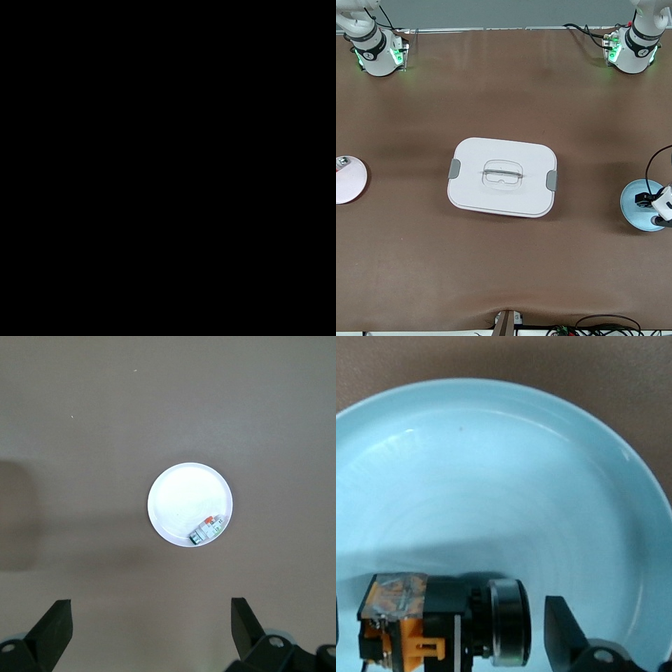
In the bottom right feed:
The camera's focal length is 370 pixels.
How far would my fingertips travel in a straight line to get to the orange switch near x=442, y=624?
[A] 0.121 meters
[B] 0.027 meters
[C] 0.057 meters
B
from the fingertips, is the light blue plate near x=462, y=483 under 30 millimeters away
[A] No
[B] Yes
A
